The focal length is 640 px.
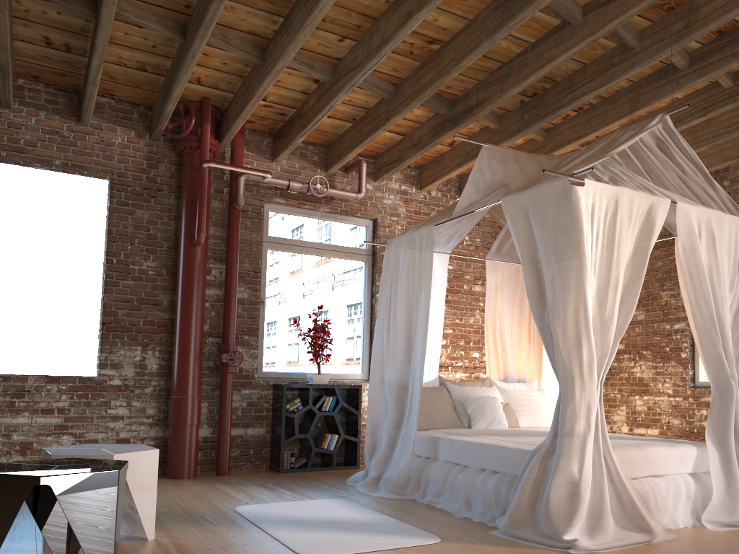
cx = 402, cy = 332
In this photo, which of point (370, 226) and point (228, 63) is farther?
point (370, 226)

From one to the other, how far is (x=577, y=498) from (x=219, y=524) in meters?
2.12

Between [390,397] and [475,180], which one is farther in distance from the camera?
[390,397]

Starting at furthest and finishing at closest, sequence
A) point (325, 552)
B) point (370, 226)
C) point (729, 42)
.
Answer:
1. point (370, 226)
2. point (729, 42)
3. point (325, 552)

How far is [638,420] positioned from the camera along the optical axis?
7.42 metres

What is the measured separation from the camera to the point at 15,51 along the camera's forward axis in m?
4.97

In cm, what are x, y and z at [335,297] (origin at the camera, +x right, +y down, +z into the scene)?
(-71, -37, 684)

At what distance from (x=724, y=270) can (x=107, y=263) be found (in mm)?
4981

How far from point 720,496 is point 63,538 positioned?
3.86 m

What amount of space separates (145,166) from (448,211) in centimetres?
285

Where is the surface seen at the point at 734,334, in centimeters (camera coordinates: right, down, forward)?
(234, 2, 447)

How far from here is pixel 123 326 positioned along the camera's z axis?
5.68 metres

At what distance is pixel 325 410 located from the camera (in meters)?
6.30

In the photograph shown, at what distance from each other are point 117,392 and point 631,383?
5.57 m

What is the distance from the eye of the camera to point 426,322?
4871 mm

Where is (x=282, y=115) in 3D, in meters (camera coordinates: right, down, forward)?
(-1.14, -2.06, 6.05)

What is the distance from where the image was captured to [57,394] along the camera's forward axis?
5.38 meters

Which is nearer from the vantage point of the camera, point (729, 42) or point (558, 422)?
point (558, 422)

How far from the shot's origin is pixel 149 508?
11.3ft

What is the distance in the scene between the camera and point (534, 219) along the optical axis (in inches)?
155

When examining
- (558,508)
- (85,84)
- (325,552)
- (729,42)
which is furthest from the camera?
(85,84)

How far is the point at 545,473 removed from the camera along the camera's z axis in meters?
3.67

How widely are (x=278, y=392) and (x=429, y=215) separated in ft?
9.03
